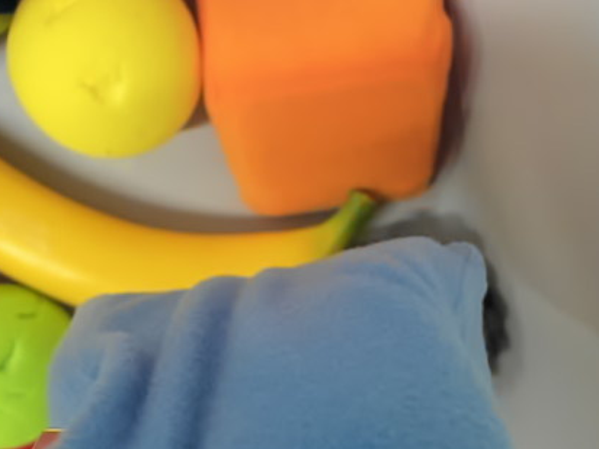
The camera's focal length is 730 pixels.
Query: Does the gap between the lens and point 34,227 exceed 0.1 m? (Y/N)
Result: Y
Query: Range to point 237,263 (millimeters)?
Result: Estimated at 268 mm.
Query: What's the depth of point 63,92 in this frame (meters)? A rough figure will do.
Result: 0.22 m.
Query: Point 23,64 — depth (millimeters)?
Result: Around 224 mm.
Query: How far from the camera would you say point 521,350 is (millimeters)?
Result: 249 mm from the camera.
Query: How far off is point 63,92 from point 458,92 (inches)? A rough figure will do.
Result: My estimate is 5 in.
